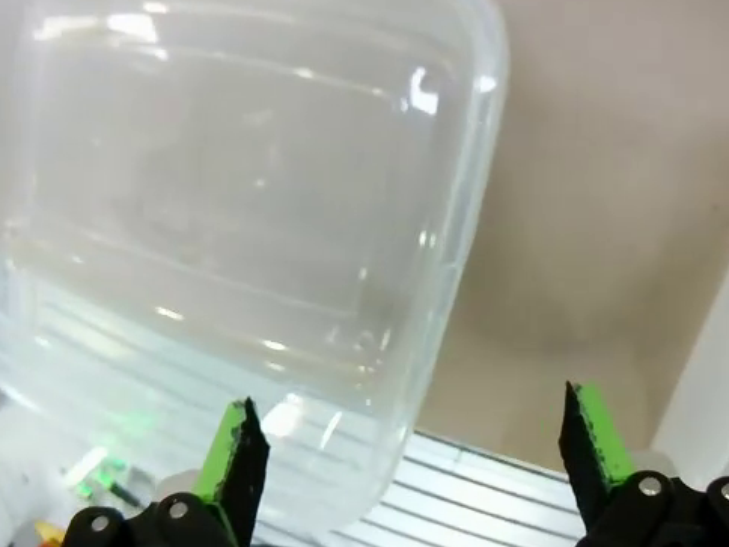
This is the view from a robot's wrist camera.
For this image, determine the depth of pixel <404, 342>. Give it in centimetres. ~26.4 centimetres.
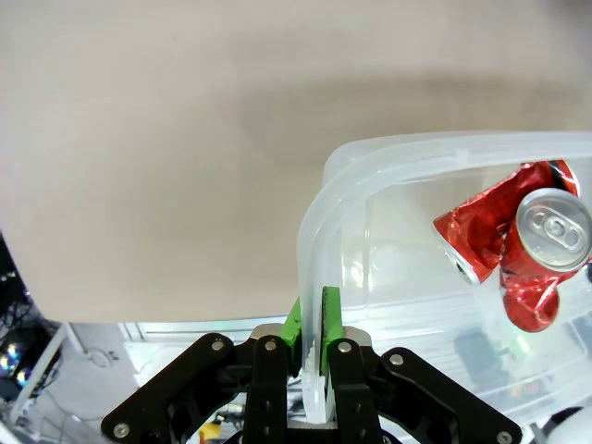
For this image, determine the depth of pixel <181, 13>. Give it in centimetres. ~26.2 centimetres.
